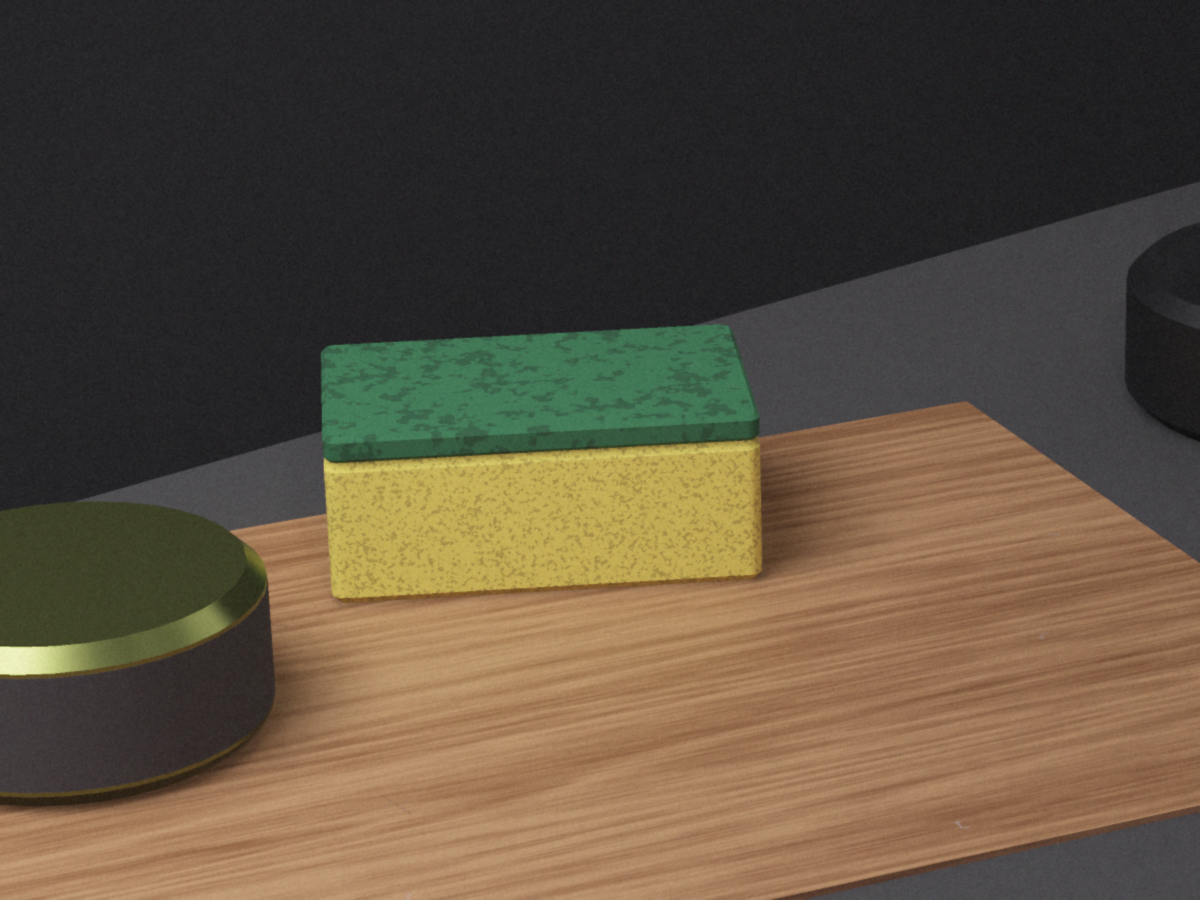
1. What depth does the camera see point (578, 805) at?
About 0.763 meters
2. What is the depth value of point (1162, 422)?
About 0.949 meters
3. closer to camera: point (123, 212) or the sponge at (540, 463)?
The sponge at (540, 463)
4. How far away from the viewer does point (436, 587) sit?
About 0.860 meters
